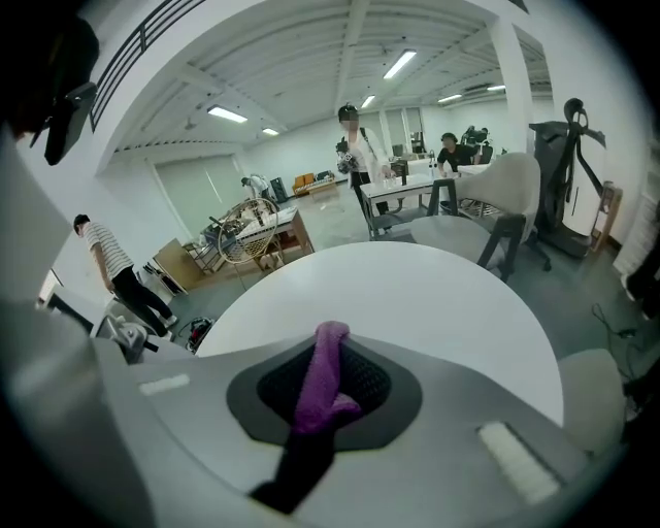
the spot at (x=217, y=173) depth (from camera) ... 4.00 m.
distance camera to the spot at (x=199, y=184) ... 3.31 m.
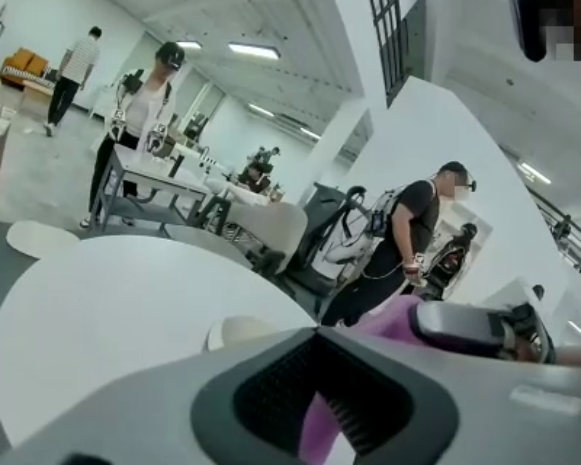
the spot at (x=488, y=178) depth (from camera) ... 2.57 m.
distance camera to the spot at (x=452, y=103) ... 2.84 m.
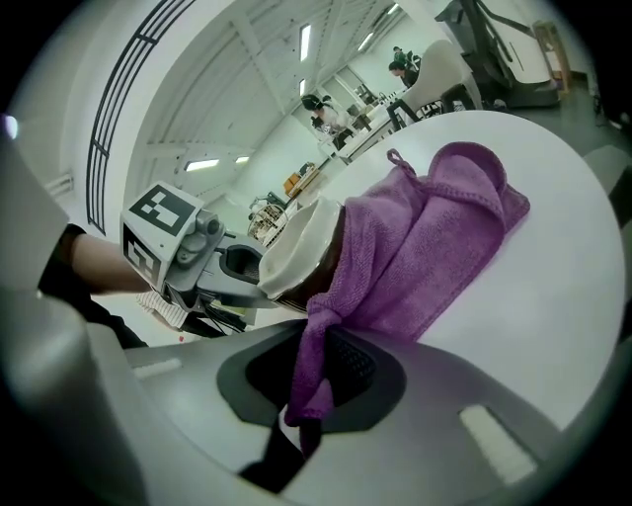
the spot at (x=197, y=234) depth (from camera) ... 0.16 m.
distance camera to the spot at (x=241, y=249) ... 0.19 m.
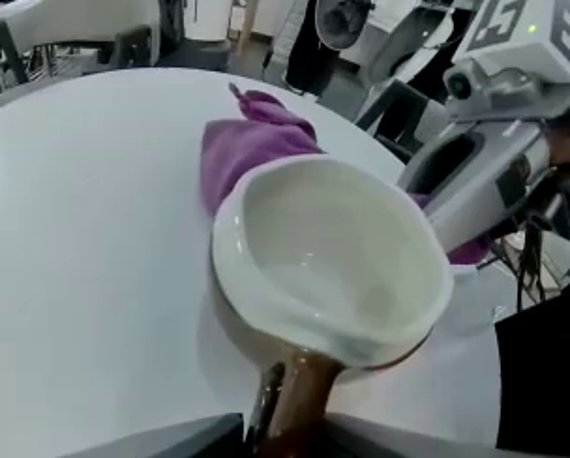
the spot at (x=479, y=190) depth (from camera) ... 0.13 m.
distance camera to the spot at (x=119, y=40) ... 0.49 m.
